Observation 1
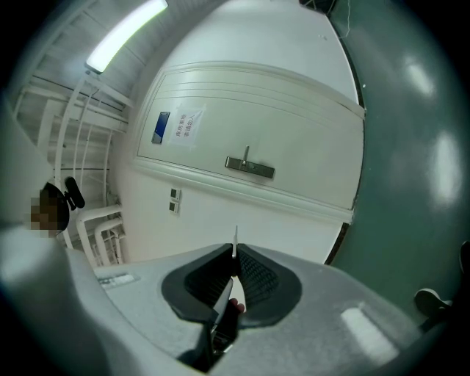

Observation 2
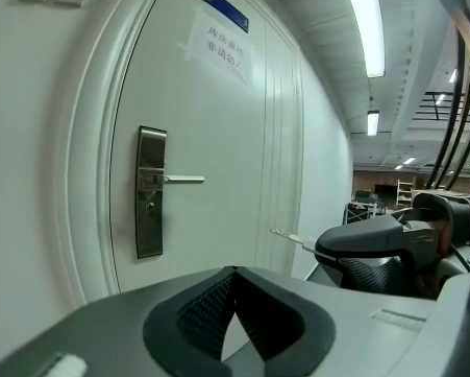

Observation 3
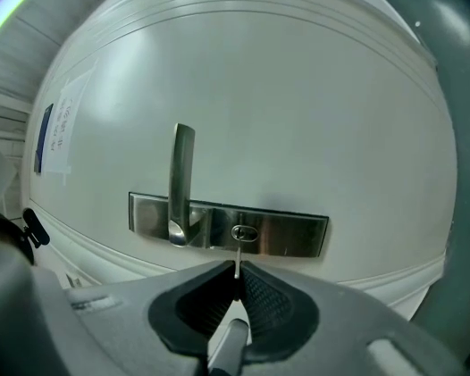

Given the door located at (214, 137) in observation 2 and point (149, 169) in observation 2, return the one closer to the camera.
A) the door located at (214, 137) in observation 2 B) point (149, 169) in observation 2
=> B
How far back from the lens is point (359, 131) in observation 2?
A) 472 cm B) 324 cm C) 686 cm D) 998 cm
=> B
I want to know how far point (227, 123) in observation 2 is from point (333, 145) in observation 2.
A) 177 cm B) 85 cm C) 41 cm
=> A
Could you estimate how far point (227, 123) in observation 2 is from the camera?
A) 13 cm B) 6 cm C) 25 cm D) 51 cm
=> D
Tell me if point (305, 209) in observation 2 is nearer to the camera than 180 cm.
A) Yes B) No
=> A
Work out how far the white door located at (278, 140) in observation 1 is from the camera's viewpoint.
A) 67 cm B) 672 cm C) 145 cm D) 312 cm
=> A
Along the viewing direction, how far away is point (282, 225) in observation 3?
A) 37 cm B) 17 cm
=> B
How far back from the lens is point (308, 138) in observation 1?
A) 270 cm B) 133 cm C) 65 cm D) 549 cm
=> C
